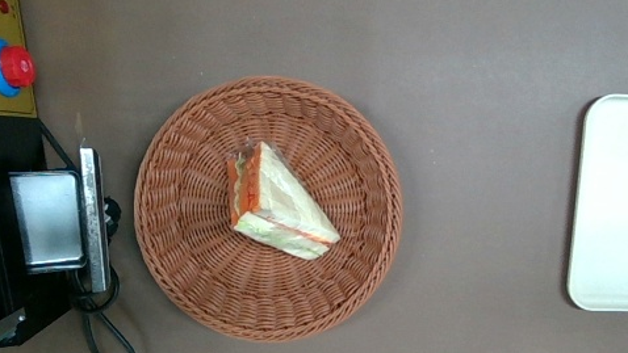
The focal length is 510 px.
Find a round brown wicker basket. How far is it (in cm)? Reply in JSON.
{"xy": [193, 264], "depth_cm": 59.7}
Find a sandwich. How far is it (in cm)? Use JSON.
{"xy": [277, 200], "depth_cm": 50.1}
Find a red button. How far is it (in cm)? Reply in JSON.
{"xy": [8, 66], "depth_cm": 50.0}
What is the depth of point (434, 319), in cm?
63.6
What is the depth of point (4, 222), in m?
0.500
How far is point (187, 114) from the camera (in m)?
0.538
